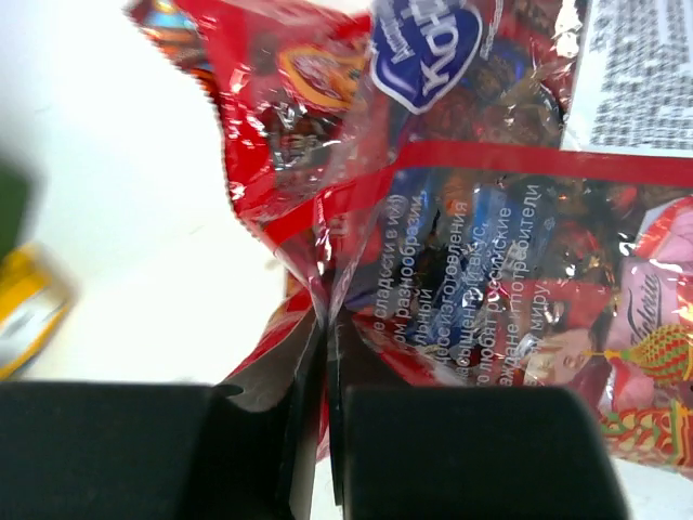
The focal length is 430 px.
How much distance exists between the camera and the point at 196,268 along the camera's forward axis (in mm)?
260

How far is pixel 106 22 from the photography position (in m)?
0.27

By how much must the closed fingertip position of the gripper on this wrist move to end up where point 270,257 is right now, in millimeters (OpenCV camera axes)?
(-37, -22, 92)

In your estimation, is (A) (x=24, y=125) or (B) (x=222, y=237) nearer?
(B) (x=222, y=237)

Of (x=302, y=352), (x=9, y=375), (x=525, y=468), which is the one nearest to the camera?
(x=525, y=468)

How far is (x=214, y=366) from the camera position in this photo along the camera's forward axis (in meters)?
0.26

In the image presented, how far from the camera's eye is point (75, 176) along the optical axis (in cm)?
29.1

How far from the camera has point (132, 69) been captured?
10.56 inches

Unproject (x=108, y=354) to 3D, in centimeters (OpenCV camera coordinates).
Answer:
(-16.4, 6.1, 29.0)

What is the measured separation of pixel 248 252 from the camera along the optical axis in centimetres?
24.6

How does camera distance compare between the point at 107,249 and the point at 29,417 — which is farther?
the point at 107,249

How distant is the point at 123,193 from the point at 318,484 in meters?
0.27

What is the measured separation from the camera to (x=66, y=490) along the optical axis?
0.03 metres

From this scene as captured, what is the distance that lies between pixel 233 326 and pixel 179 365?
1.99 inches

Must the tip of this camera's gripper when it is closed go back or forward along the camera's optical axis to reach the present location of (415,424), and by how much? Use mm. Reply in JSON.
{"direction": "back", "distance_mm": 118}

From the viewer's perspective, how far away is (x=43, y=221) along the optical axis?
0.30 m

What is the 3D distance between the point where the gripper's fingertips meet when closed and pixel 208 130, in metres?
0.16

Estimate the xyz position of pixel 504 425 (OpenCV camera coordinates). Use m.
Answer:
(0.012, 0.012, 0.032)

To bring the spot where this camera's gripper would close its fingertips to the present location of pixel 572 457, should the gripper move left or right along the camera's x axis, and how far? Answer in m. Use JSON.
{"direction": "right", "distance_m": 0.023}

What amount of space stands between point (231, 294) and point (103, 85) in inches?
6.55

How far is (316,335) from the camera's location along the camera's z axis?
4.38 inches

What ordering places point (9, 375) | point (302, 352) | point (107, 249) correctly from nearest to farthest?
point (302, 352) < point (107, 249) < point (9, 375)

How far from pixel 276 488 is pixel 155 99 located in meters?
0.27

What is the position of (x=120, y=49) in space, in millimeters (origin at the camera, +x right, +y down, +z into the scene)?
(-146, -140, 270)

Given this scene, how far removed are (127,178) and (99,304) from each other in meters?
0.09

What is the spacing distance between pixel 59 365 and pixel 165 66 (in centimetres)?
22.6

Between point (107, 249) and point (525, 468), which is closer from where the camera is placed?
point (525, 468)
